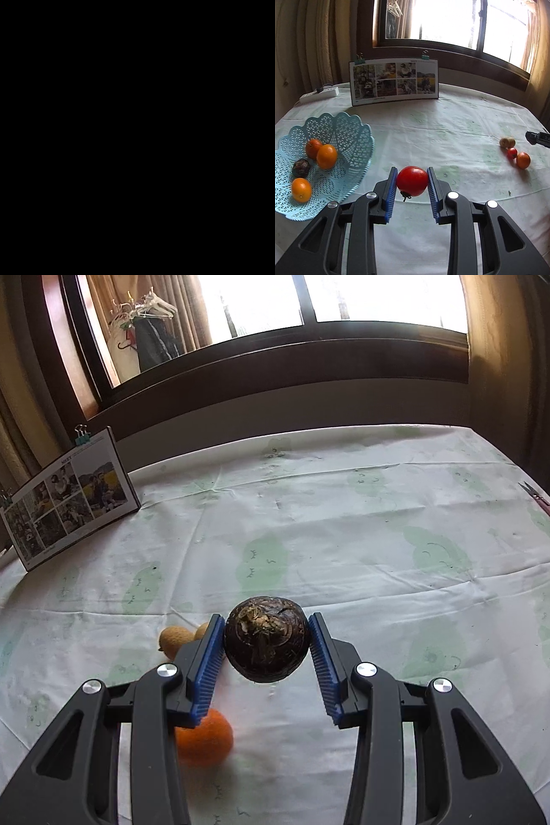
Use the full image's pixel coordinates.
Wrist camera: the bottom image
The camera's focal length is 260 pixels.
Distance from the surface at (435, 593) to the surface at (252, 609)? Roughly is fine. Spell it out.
Fourteen centimetres.

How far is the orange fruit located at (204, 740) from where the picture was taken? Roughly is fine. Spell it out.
Ten centimetres.

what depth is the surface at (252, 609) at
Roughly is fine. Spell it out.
Eleven centimetres.

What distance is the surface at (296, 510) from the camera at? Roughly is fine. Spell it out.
Twenty-seven centimetres.

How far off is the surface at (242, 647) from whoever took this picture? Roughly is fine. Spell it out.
Ten centimetres.

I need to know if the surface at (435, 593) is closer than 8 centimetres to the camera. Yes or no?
No.

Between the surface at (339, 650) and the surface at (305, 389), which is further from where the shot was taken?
The surface at (305, 389).

